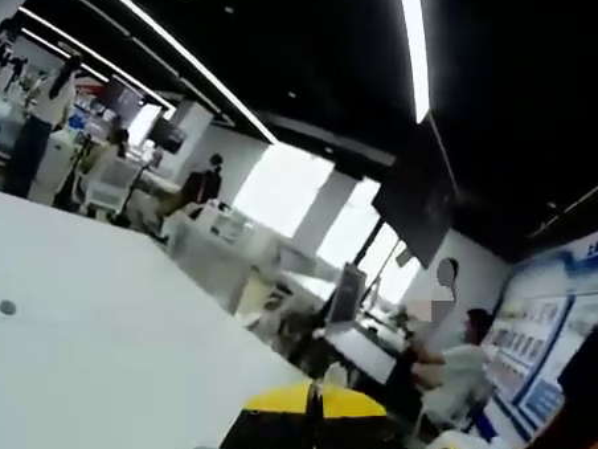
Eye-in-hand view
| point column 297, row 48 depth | 9.2 ft |
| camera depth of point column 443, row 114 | 8.1 ft |
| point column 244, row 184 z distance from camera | 19.0 ft |
